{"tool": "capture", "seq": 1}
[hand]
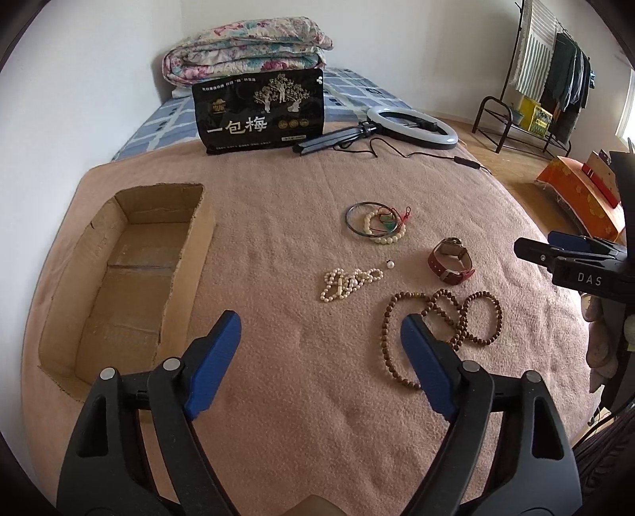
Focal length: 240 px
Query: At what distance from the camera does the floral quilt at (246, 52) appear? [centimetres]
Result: 74.8 cm
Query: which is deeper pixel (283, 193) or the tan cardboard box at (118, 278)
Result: pixel (283, 193)
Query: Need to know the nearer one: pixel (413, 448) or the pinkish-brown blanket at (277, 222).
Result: pixel (413, 448)
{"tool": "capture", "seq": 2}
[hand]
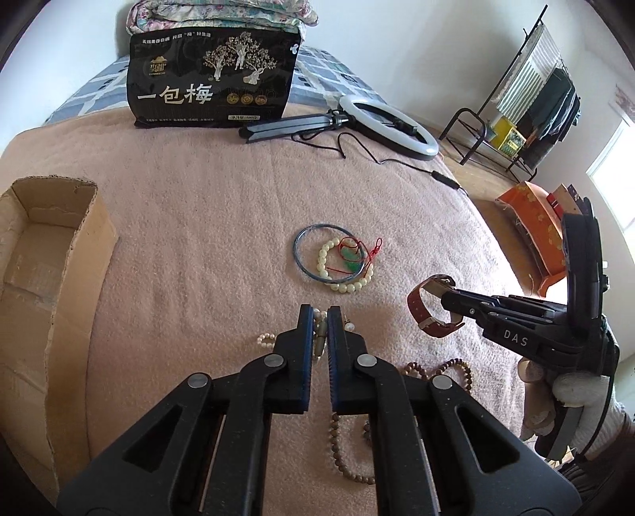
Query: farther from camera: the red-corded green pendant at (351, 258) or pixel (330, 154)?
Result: pixel (330, 154)
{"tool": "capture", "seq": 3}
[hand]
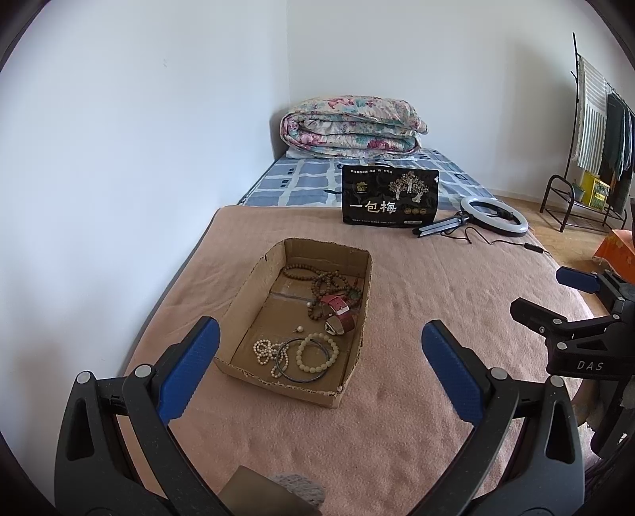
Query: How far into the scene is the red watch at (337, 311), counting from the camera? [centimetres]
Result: 31.3 cm
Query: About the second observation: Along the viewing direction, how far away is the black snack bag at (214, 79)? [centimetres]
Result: 24.5 cm
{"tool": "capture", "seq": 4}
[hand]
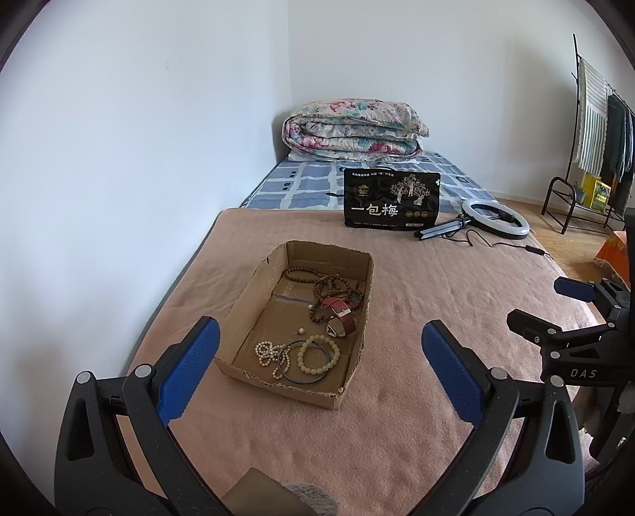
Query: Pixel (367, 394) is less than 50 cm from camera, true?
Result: yes
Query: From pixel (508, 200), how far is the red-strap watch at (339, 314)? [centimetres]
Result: 214.2 cm
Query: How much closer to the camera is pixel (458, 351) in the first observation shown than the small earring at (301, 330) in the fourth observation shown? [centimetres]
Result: 14.1 cm
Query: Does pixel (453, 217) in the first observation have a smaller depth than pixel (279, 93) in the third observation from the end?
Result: no
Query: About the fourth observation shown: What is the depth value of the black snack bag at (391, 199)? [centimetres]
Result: 55.9 cm
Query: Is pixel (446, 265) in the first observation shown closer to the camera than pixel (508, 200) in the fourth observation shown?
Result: yes
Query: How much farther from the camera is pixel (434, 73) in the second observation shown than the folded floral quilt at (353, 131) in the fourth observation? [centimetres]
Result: 22.2 cm
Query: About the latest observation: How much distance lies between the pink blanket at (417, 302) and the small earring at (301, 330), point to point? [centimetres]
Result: 20.6 cm
